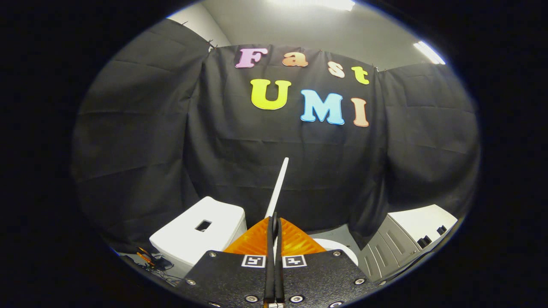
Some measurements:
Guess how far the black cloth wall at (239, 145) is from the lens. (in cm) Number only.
100.7
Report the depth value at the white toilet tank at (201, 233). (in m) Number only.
0.301
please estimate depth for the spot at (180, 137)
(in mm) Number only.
855
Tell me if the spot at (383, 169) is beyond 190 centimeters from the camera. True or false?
false
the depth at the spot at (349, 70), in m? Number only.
1.041
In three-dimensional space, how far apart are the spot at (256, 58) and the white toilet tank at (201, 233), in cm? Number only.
154.5
